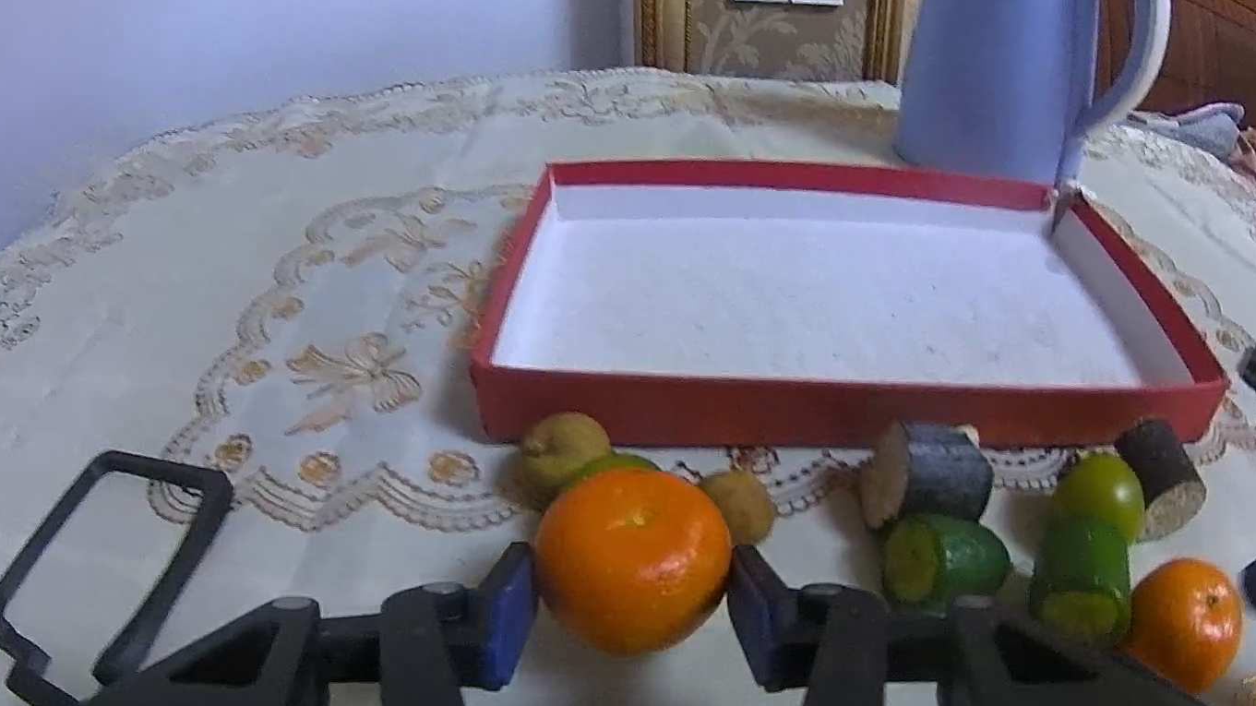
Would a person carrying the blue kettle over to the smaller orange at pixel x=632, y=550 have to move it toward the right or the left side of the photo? left
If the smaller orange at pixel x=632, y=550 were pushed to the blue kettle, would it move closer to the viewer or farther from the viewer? farther
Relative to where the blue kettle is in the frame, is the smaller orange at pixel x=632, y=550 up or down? down
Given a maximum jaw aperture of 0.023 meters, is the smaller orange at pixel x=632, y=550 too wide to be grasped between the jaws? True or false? true
